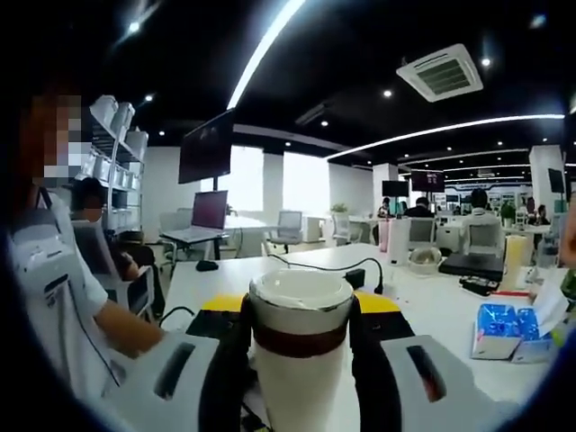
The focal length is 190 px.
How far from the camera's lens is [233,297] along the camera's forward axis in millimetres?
93

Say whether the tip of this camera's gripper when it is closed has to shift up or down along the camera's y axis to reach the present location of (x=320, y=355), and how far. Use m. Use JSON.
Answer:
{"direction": "down", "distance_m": 0.024}

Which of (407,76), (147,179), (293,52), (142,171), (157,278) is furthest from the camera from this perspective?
(147,179)

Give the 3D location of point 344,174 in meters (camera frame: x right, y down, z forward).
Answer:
(1.460, -1.134, 5.815)

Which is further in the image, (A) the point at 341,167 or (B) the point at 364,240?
(A) the point at 341,167

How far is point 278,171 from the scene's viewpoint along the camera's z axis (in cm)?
515.3

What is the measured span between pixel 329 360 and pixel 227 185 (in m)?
4.688

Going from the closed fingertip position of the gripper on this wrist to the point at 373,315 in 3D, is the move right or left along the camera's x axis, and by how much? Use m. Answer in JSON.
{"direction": "right", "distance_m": 0.025}

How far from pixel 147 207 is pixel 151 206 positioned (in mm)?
125

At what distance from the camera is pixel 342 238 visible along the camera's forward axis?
139.48 inches

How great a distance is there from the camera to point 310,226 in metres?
4.804

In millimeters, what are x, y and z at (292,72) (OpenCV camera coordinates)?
(-88, -2049, 2291)

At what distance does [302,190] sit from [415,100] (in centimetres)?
383.6

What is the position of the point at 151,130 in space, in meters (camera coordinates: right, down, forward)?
(-3.324, -1.818, 3.075)

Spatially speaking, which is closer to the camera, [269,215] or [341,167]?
[269,215]

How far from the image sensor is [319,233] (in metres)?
4.901

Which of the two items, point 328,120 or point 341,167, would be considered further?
point 341,167

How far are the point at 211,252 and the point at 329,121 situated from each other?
11.735ft

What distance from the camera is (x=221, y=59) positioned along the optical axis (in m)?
1.798

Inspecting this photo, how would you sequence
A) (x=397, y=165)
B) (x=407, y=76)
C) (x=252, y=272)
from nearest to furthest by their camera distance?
(x=252, y=272), (x=407, y=76), (x=397, y=165)

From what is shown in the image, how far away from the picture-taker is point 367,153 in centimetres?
546.8

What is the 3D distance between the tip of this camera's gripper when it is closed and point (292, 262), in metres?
0.766

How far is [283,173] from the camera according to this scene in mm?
5236

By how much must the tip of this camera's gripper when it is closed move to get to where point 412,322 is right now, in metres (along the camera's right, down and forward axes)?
(0.255, 0.207, 0.197)

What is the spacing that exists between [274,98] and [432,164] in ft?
16.705

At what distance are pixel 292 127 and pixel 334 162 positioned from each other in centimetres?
203.3

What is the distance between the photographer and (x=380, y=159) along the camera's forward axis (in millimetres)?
5728
